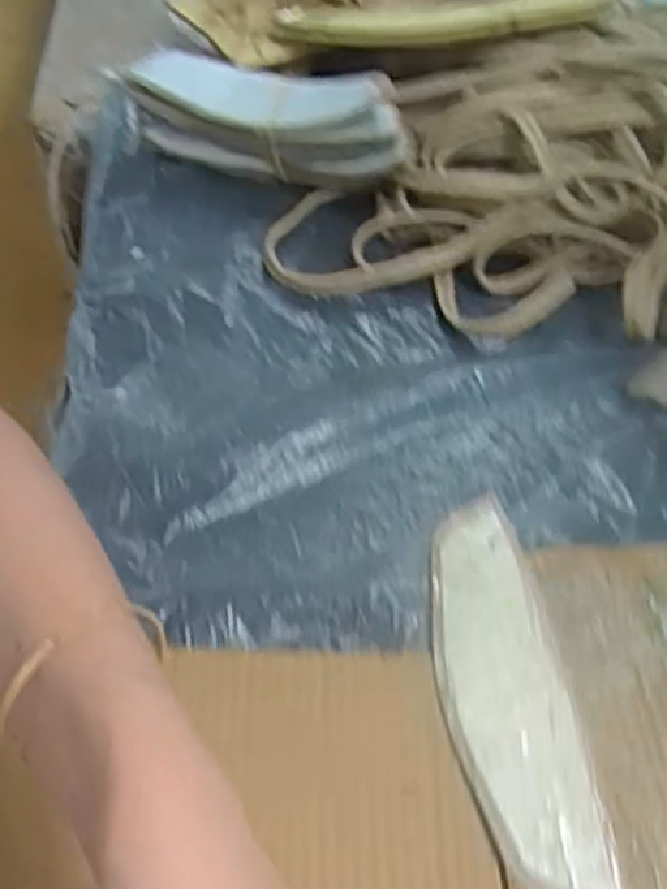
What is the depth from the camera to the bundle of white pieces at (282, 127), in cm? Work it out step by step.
Edge pixels: (135, 105), (408, 138)
Actual span across the line of sight ≈ 17.4 cm
Apparent span = √((408 − 135)² + (138 − 105)²) = 275 px
Focal length ≈ 870 px
Depth = focal length × actual span ÷ apparent span = 870 × 17.4 ÷ 275 = 55.0 cm
